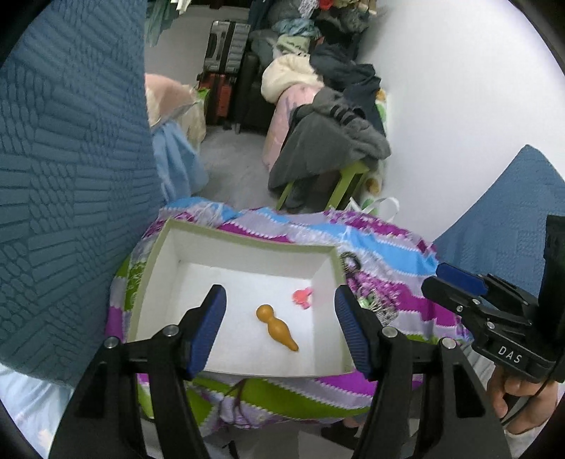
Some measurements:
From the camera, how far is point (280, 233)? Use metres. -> Its depth is about 0.416 metres.
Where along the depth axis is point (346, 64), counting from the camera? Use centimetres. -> Its depth is about 78.9 centimetres.
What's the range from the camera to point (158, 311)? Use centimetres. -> I'd say 24.7 centimetres.
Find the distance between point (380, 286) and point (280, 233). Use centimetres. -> The distance is about 24.2 centimetres.
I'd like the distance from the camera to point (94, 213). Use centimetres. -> Maybe 16.6 centimetres.
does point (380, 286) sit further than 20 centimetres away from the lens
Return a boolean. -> True
